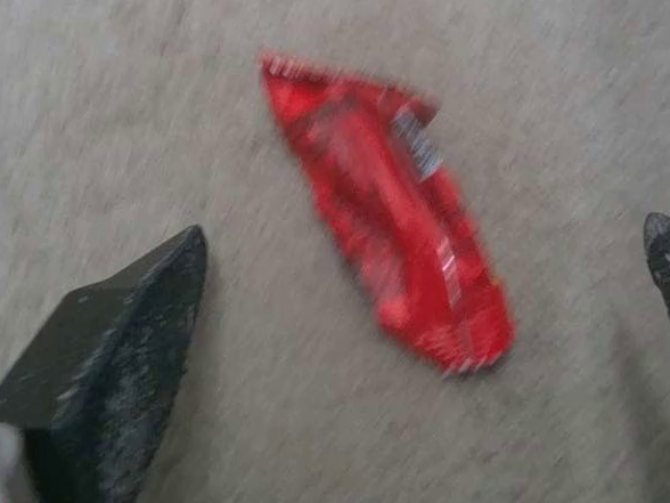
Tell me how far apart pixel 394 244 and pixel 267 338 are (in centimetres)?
3.4

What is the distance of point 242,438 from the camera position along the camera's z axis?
11.7 cm

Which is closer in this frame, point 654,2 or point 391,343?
point 391,343

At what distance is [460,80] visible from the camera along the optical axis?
158 millimetres

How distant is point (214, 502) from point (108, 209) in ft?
0.178

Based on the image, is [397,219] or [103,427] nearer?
[103,427]

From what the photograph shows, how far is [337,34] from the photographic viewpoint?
0.514 ft

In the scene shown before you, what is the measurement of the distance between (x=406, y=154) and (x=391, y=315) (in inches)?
1.26

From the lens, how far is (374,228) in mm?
133

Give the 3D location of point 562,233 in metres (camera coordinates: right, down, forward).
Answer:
(0.061, -0.004, 0.144)

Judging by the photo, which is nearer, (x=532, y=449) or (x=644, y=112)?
(x=532, y=449)

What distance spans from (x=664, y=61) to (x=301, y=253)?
140 millimetres

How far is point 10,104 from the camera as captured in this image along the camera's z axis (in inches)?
5.22

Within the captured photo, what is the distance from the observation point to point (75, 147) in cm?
13.2

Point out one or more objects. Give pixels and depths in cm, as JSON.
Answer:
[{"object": "red wrapper", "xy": [391, 219], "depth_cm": 13.1}]

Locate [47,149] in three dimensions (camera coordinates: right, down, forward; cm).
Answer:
(-6.5, -1.7, 13.0)

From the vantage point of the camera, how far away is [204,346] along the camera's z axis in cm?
12.2

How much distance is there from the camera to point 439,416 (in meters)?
0.123
